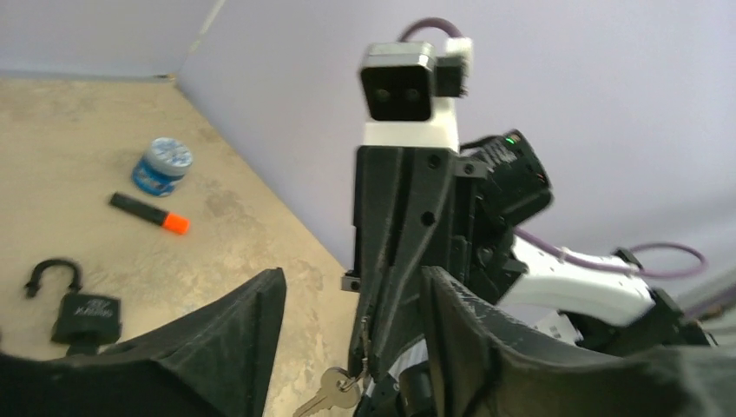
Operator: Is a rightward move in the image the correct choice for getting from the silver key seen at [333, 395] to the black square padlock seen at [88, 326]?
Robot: no
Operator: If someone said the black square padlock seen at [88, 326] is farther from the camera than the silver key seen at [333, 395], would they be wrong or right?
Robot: right
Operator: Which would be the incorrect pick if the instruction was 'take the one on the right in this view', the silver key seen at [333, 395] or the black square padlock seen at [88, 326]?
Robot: the black square padlock
